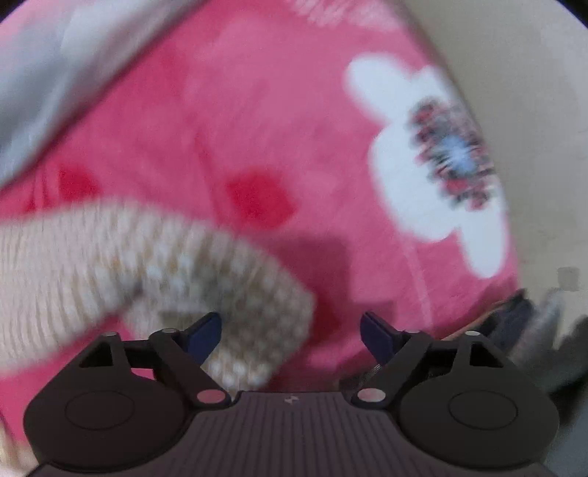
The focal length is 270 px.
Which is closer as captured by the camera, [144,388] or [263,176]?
[144,388]

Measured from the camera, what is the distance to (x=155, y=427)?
0.044m

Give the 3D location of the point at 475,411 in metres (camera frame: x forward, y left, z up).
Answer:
(0.045, -0.042, -0.037)

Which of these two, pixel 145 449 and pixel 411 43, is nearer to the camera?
pixel 145 449

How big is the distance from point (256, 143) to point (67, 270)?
0.178 meters

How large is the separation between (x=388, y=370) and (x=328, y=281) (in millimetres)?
156

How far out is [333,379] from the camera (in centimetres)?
21.9

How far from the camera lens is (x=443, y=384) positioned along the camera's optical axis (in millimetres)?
57

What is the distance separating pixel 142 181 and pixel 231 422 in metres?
0.207

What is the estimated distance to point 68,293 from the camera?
5.35 inches

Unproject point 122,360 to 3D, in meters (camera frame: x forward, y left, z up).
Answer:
(0.065, 0.050, -0.032)

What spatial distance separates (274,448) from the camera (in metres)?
0.042

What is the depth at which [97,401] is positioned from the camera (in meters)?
0.046

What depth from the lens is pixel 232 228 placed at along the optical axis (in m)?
0.211

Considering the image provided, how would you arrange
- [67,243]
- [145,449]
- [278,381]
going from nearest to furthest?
[145,449]
[67,243]
[278,381]

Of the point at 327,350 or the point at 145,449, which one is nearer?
the point at 145,449

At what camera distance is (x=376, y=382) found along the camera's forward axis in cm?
6.4

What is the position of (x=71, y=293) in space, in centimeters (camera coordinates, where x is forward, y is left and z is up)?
(13.6, 14.6, -2.8)

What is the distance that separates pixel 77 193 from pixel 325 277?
229 millimetres

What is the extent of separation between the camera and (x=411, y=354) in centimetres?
7.6

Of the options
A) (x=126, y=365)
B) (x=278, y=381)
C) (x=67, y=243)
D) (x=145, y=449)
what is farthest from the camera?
(x=278, y=381)

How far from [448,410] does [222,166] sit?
0.710ft
